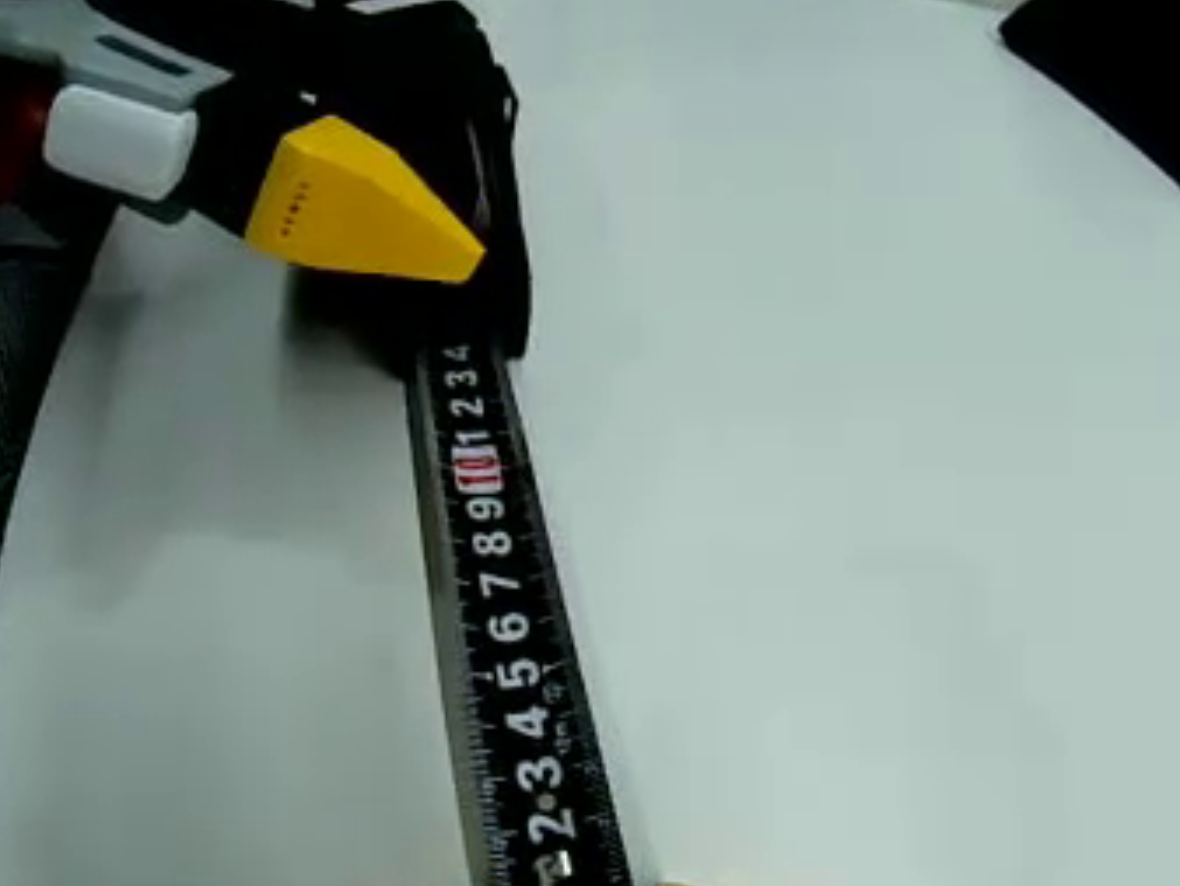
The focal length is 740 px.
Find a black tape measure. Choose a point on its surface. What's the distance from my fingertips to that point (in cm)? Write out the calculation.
Where the fingertips would meet: at (596, 858), depth: about 12.5 cm
Black tape measure: at (516, 705), depth: about 12.9 cm
Ahead = object depth - fingertip depth = 12.9 - 12.5 = 0.4 cm
Right of the fingertips: about -1.4 cm
Down from the fingertips: about -2.9 cm
Straight-line distance = sqrt(ahead^2 + right^2 + down^2) = sqrt(0.4^2 + (-1.4)^2 + (-2.9)^2) = 3.2 cm
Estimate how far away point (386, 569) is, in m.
0.155
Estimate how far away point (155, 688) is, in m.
0.141
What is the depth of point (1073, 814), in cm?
12.2
